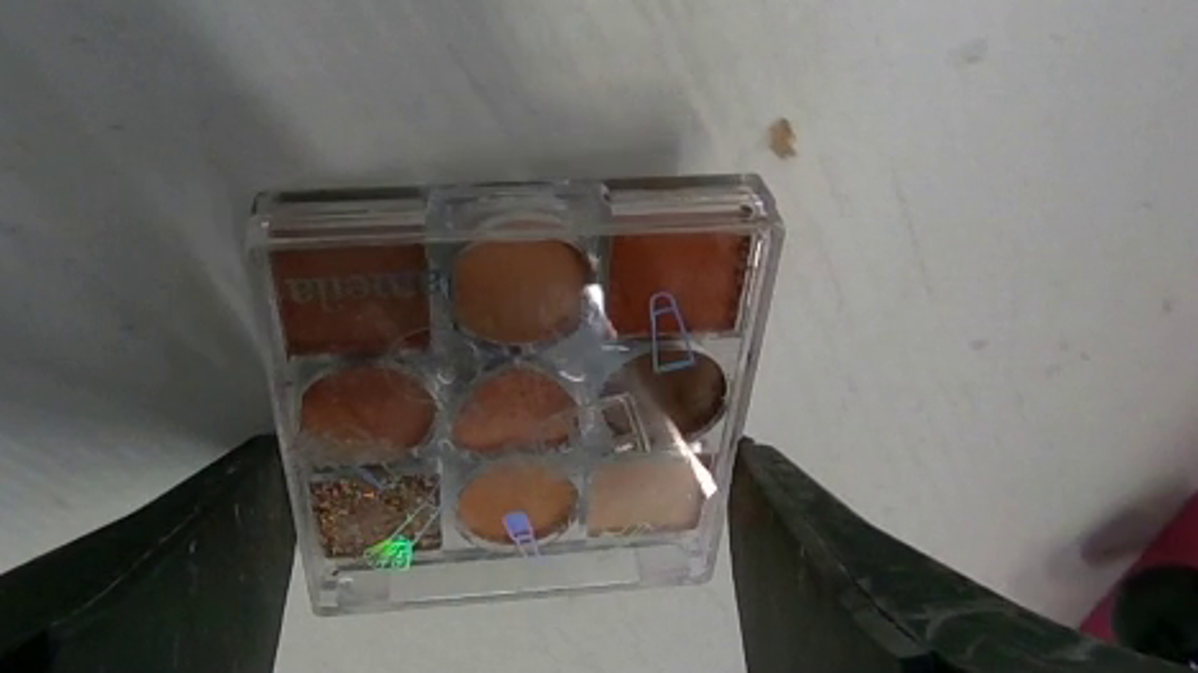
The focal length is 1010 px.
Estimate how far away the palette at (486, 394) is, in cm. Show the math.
True size ≈ 6.4 cm
Opposite edges: (276, 403), (752, 383)
Size in pixels = √((752 − 276)² + (403 − 383)²) = 476 px
Depth = focal length × true size ÷ size in pixels = 1010 × 6.4 ÷ 476 = 13.6 cm
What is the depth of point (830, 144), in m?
0.144
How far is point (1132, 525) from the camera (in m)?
0.256
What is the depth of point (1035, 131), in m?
0.154
